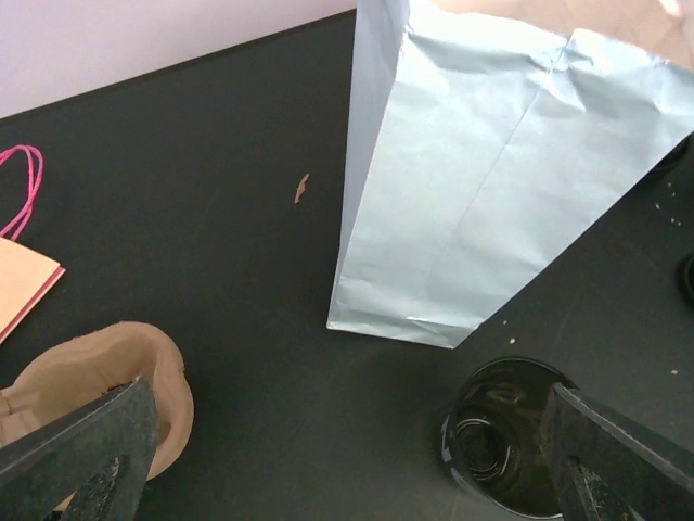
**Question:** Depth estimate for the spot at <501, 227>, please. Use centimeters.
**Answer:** around 22.1 centimeters

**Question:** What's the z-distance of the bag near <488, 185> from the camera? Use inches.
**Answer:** around 7.9 inches

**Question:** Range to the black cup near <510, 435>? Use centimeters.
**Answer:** around 31.7 centimeters

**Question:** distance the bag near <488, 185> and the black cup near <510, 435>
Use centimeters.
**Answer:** around 21.1 centimeters

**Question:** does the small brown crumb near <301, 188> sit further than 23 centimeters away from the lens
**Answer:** yes

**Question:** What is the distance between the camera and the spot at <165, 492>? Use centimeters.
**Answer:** around 29.8 centimeters

